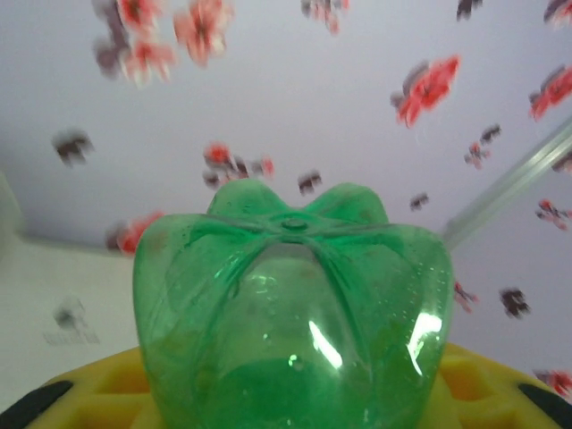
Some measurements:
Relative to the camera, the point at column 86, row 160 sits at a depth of 16.5 in.
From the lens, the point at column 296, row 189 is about 22.5 in away.
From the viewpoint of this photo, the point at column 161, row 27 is 14.2 in away.
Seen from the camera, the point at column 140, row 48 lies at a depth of 14.5 in.
